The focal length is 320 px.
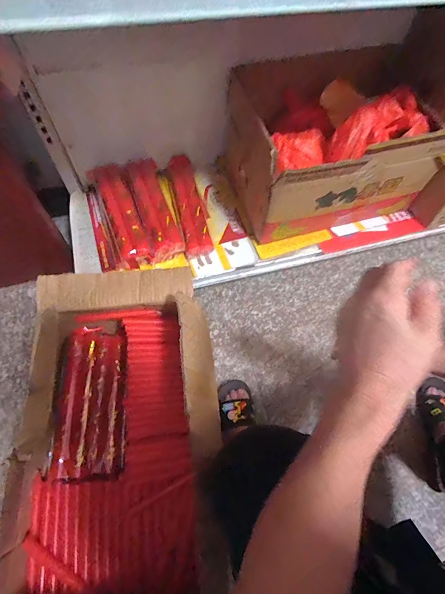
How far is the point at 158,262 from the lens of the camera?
0.768 metres

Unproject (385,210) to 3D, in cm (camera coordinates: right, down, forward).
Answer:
(44.1, -23.3, 86.8)

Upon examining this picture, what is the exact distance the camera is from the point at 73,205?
2.748 ft

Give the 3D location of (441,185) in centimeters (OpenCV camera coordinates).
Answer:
(52.4, -26.8, 76.9)

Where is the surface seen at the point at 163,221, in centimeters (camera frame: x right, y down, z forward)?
(-13.9, -17.7, 75.2)

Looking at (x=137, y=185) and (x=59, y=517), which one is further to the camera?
(x=137, y=185)

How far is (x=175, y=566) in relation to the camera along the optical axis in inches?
21.98

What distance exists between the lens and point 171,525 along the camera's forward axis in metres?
0.583

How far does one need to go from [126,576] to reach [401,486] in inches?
23.28

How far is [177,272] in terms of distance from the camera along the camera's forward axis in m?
0.641

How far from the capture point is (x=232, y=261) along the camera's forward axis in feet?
2.553

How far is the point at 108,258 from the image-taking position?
76.4 cm

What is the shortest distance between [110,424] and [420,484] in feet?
2.276

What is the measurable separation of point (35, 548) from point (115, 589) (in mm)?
158

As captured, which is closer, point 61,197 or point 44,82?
point 44,82

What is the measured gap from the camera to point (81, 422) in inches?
25.61

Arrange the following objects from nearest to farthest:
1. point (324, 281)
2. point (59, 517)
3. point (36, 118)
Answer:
point (59, 517) → point (36, 118) → point (324, 281)

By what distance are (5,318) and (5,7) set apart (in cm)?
72.7

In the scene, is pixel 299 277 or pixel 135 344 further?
pixel 299 277

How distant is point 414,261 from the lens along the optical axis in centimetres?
94.3

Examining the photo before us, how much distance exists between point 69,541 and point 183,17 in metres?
0.800

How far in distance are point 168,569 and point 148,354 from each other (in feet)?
1.218

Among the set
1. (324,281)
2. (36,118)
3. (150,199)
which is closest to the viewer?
(36,118)
